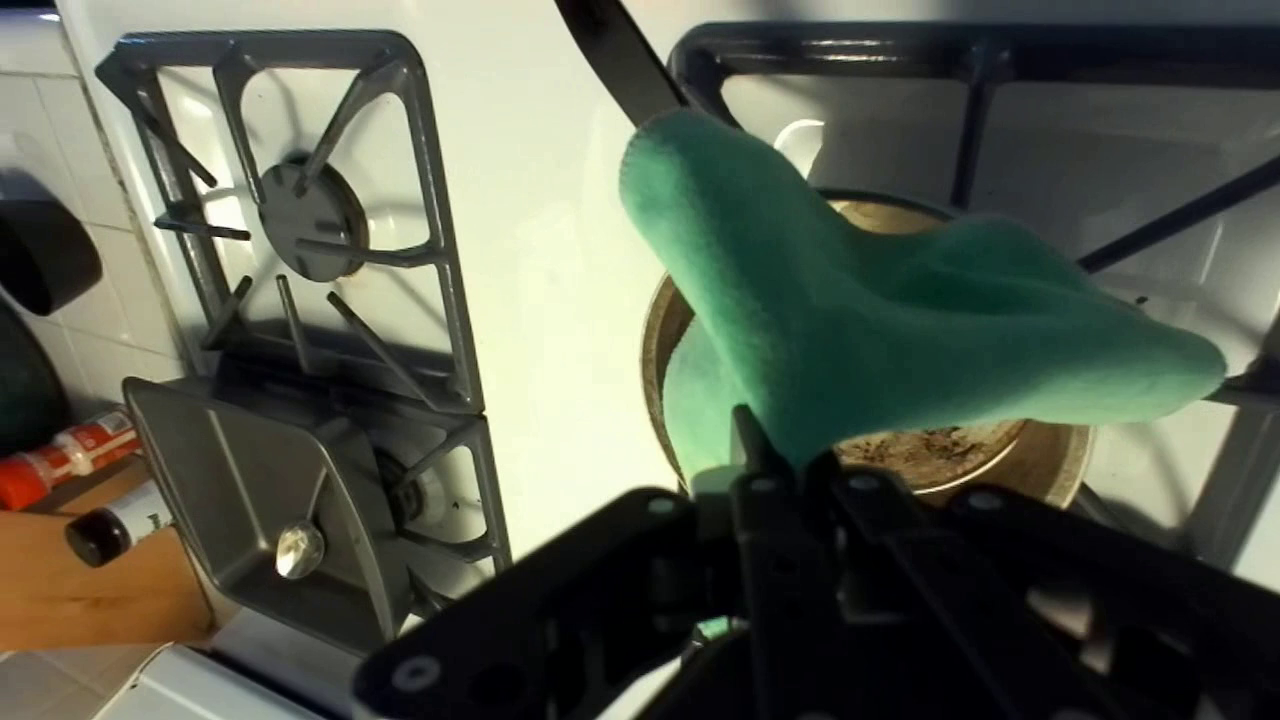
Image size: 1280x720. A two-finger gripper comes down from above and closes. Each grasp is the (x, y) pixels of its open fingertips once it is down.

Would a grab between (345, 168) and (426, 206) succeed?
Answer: No

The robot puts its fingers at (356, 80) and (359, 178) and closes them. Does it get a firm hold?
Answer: No

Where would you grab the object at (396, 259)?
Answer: [[309, 127], [389, 164]]

